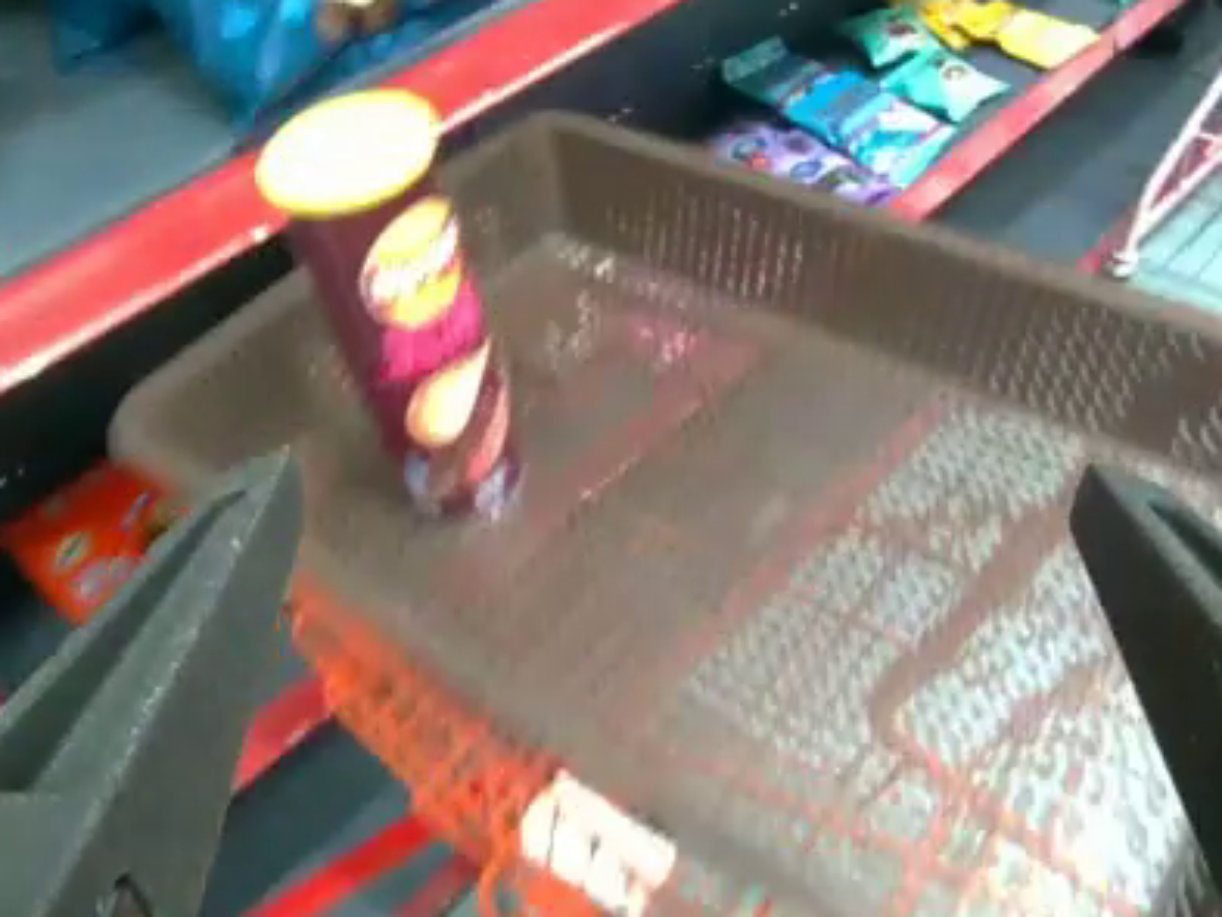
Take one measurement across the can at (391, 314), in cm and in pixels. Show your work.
True size ≈ 19.7 cm
Endpoints: (334, 101), (446, 515)
Size in pixels = √((446 - 334)² + (515 - 101)²) = 429 px
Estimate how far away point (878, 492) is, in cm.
50.5
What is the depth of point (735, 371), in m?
0.561
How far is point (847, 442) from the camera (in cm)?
52.5
